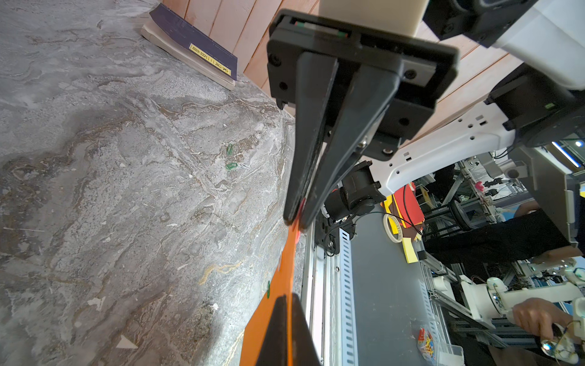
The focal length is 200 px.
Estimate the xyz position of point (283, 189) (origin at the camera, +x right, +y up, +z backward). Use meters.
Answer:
(-0.009, -0.006, -0.440)

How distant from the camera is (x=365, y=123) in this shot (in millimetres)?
99

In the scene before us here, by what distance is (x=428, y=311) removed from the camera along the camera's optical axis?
0.595m

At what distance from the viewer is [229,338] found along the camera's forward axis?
263mm

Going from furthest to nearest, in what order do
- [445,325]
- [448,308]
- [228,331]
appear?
[448,308], [445,325], [228,331]

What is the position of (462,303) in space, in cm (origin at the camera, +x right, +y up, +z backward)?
(64.4, -40.0, -75.3)

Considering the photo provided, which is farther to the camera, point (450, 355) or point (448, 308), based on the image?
point (448, 308)

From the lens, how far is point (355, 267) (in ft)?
1.563

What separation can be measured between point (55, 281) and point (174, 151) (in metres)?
0.192

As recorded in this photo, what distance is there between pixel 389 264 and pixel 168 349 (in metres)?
0.540

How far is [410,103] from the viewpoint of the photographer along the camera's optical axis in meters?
0.106

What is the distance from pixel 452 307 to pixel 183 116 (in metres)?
0.925

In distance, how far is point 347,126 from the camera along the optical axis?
0.100 meters

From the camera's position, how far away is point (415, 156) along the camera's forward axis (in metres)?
0.358

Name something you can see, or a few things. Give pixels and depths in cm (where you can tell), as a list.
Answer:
- red paperclip [296,223]: 10.7 cm
- green paperclip [268,289]

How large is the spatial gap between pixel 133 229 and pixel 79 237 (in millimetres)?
47

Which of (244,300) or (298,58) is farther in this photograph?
(244,300)

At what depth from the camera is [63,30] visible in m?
0.296
